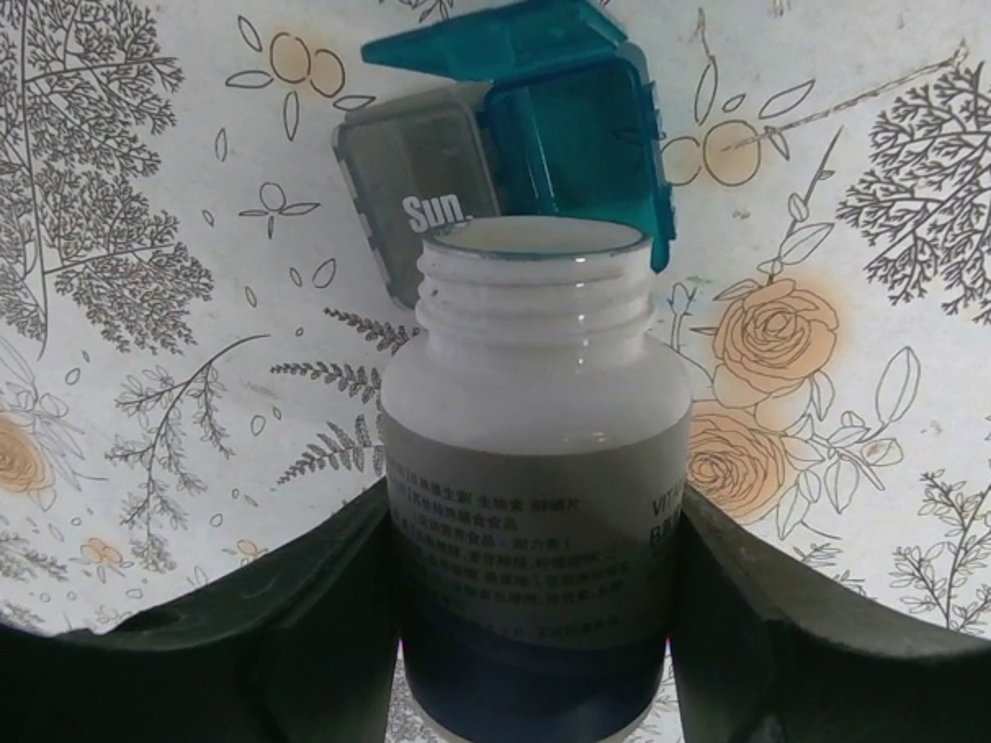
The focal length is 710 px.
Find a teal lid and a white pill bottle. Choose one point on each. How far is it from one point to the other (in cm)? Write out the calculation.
Teal lid: at (520, 40), depth ≈ 11.3 cm
White pill bottle: at (535, 400), depth ≈ 9.3 cm
Difference across the image ≈ 5.8 cm
Depth difference = 11.3 - 9.3 = 2.0 cm
Distance = √(difference across the image² + depth difference²) = √(5.8² + 2.0²) = 6.1 cm
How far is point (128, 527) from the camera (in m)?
0.249
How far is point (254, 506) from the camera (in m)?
0.228
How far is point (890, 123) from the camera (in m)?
0.129
